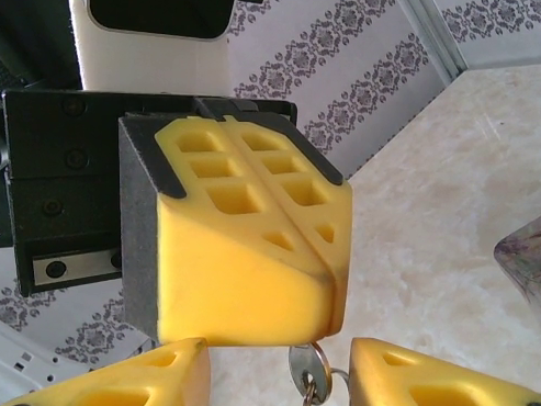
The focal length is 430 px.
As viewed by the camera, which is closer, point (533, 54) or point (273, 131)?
point (273, 131)

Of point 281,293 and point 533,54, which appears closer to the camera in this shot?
point 281,293

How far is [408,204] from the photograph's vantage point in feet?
1.93

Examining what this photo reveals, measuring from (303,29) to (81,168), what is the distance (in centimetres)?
70.4

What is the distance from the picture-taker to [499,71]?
0.70 meters

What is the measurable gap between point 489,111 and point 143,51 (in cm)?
62.2

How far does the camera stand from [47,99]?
118 millimetres

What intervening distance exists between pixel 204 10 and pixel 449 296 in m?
0.39

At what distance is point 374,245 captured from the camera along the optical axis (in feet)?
1.86

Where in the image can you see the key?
(308,367)

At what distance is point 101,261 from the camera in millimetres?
148

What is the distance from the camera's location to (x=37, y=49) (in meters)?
0.18

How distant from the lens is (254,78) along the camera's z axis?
0.75 metres

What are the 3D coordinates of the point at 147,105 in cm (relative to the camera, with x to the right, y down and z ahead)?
(-3.7, -2.9, 13.1)

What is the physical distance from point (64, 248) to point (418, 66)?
0.83m

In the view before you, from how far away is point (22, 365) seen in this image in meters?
0.41

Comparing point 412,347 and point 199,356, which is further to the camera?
point 412,347

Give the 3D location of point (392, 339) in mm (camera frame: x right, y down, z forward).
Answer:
(123, 137, 433)
